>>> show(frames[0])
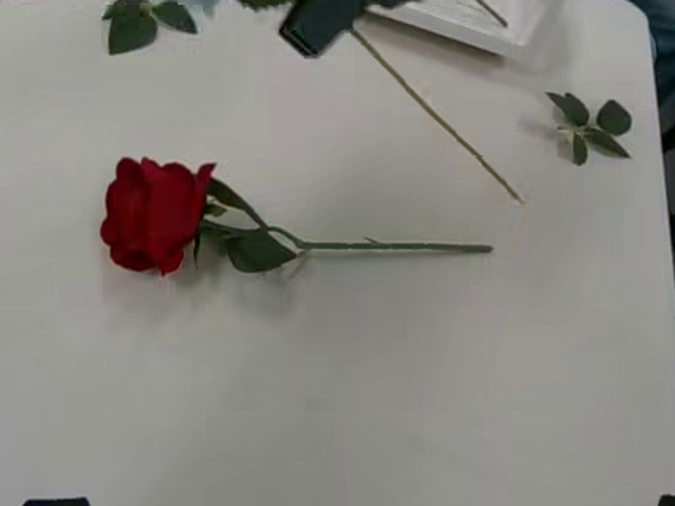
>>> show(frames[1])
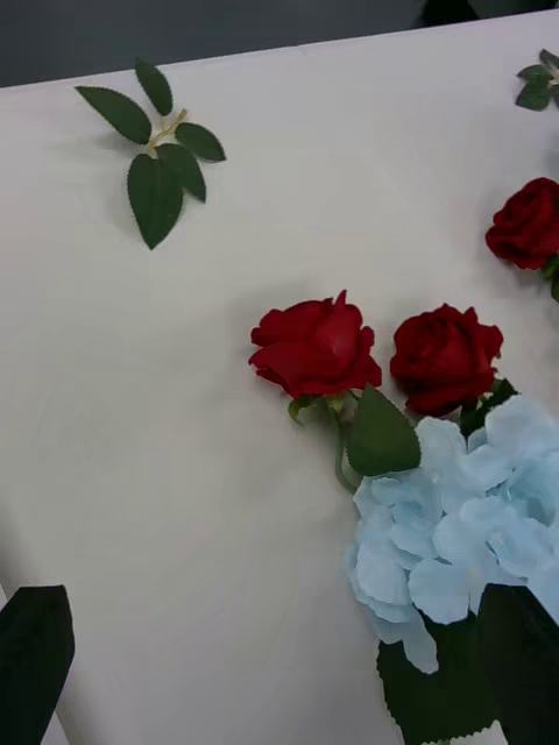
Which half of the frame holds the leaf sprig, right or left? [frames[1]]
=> left
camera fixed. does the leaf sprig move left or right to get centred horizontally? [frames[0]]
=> left
